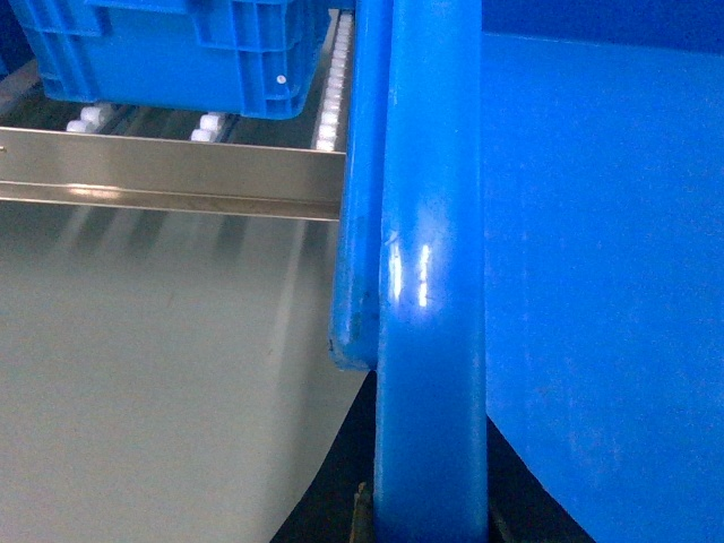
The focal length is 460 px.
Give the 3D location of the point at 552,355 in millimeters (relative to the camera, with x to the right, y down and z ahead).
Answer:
(89, 37, 226)

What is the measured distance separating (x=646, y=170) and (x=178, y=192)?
1.680 ft

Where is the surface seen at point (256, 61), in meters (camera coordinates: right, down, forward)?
(-0.133, -0.253, 0.522)

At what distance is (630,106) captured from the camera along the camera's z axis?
27.5cm

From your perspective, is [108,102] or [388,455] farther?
[108,102]

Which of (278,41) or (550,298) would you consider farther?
(278,41)

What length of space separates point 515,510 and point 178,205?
614 millimetres

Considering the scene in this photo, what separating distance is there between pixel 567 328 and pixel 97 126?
0.597 meters

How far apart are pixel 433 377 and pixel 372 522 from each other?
22 millimetres

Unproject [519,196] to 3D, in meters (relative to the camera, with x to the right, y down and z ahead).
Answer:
(0.080, -0.047, 0.249)

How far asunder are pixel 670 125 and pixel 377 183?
0.271 meters

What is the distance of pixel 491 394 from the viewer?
0.216 meters

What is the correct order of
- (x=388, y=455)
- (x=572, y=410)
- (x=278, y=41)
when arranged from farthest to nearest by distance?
(x=278, y=41), (x=572, y=410), (x=388, y=455)

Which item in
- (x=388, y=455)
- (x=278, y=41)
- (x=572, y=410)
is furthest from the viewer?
(x=278, y=41)

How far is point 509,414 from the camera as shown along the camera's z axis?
21.4 cm

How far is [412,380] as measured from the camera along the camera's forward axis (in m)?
0.065

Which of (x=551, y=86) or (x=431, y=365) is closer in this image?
(x=431, y=365)

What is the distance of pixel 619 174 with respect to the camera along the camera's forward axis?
259mm

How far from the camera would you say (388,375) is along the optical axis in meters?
0.066

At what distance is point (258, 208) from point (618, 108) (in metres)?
0.446

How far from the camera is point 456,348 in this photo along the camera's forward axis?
66 mm

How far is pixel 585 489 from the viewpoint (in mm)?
208

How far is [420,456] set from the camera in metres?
0.062
